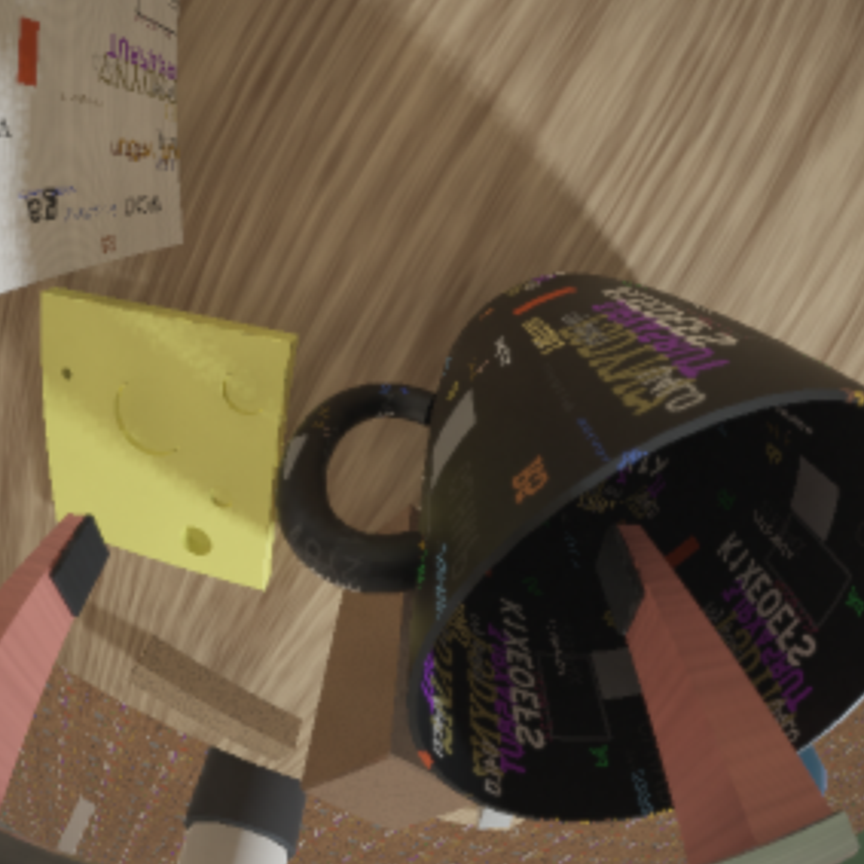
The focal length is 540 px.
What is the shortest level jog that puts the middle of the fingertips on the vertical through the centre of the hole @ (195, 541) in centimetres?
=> 10.4 cm
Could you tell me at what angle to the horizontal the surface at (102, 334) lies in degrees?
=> 0 deg
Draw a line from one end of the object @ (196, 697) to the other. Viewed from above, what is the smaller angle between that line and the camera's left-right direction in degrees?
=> 39 deg
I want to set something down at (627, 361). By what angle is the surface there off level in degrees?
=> 90 deg
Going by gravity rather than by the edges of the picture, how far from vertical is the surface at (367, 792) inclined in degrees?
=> 90 deg
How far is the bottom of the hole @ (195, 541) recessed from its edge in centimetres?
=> 0.8 cm
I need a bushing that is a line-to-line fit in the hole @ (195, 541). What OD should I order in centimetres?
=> 1.4 cm
